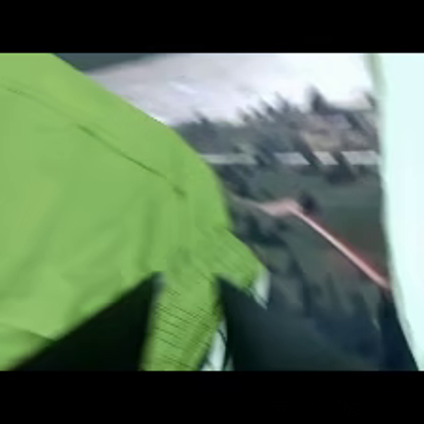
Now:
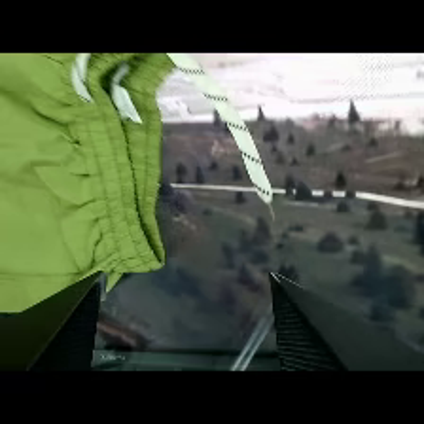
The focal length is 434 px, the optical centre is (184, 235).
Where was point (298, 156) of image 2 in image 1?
moved
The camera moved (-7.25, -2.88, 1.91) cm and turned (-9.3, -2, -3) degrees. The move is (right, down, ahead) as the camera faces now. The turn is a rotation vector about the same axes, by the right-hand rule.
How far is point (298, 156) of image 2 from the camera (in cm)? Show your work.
Same point in image 1: it moved, so can't triangulate
Depth: about 27.5 cm
